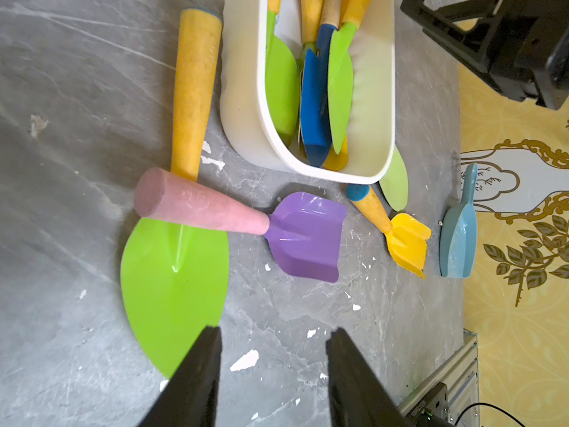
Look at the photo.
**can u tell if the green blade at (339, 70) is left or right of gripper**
right

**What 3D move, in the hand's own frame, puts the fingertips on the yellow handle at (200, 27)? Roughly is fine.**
left 0.04 m, up 0.09 m, forward 0.13 m

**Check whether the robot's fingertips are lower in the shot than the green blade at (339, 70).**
yes

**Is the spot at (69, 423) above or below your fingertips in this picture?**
below

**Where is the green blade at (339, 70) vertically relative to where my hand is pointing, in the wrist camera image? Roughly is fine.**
up 0.05 m

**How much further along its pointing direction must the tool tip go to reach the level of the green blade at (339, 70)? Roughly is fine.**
about 0.22 m

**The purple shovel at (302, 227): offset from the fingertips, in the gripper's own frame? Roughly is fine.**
right 0.03 m, down 0.07 m, forward 0.16 m

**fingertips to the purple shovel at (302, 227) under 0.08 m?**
no

